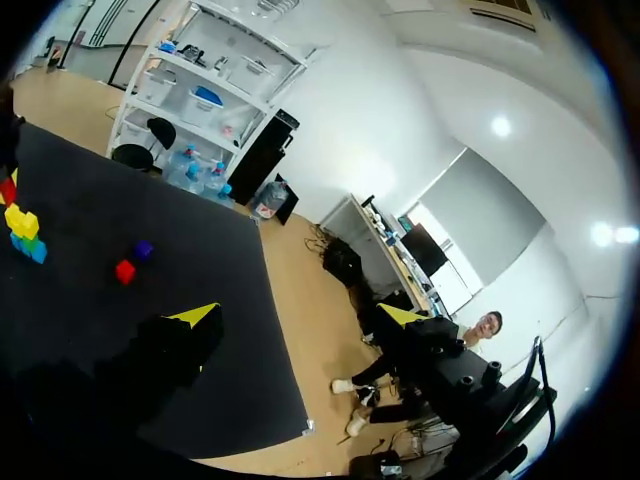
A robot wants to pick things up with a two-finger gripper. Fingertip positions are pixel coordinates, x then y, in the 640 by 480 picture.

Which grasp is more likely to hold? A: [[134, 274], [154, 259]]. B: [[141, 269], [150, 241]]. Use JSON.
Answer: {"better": "B", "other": "slips"}

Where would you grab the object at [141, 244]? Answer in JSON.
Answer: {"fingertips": [[130, 249], [154, 256]]}

